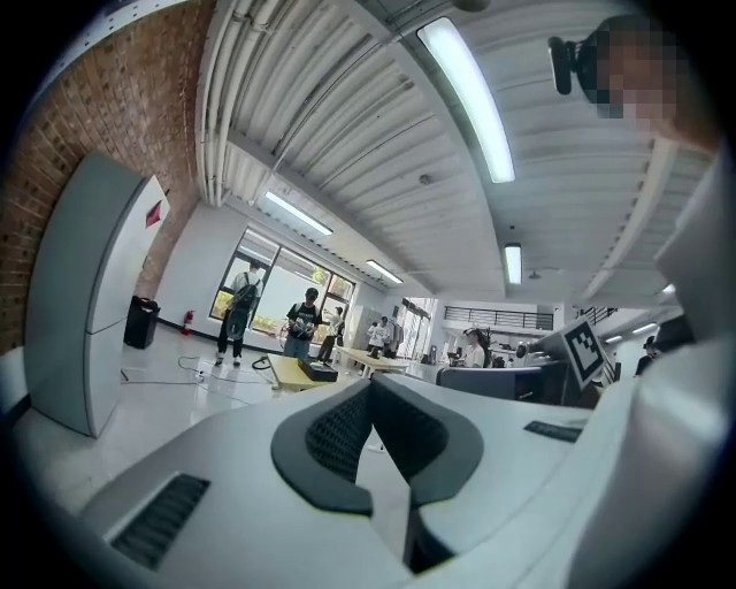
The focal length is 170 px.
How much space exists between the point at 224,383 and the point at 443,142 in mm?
3353

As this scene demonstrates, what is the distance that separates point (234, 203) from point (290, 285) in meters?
2.201

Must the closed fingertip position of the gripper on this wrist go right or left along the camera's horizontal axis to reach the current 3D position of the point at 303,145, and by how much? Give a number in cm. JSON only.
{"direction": "left", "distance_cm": 72.9}

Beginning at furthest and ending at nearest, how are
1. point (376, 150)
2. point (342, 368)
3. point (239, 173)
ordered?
point (342, 368)
point (239, 173)
point (376, 150)

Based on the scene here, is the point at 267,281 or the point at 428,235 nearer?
the point at 428,235

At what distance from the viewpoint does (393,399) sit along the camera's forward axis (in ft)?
0.276

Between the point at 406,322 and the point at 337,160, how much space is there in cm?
405.5

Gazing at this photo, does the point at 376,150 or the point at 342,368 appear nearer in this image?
the point at 376,150

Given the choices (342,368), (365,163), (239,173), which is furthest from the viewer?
(342,368)

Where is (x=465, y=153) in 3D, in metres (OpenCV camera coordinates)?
(0.749, -1.065, 1.023)

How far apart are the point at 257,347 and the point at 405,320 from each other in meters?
3.705

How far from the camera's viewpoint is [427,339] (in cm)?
451.8

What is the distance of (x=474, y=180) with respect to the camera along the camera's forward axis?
3.987 ft

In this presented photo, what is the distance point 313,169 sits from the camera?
188.2cm

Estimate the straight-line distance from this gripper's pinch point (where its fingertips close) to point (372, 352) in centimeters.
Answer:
292.9

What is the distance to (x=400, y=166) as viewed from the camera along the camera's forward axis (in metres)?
1.580

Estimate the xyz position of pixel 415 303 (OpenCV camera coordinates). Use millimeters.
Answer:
(1310, 298, 4634)

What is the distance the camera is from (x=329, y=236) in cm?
360.7

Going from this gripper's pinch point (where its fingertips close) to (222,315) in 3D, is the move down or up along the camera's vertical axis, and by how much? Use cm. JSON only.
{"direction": "down", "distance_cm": 43.0}

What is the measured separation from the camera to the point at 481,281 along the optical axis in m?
3.409

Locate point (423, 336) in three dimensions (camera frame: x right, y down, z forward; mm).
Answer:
(1543, 1218, 4579)

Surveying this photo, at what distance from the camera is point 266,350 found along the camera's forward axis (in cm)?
339.5

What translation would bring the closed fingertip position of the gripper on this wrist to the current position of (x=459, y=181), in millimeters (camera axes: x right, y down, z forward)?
(948, -1210, 1402)

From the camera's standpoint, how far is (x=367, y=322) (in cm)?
495.0

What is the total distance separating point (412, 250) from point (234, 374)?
3.485 metres

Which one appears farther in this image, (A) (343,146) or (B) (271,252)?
(B) (271,252)

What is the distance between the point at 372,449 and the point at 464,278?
356.0 cm
